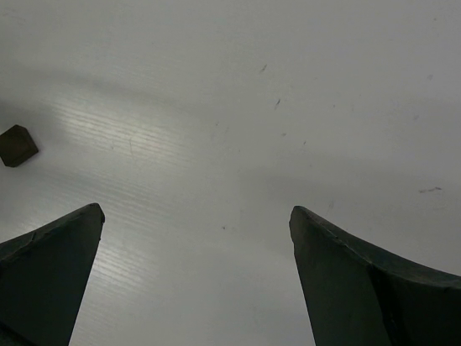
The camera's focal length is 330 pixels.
0.07 m: is the dark cube wider than that?

no

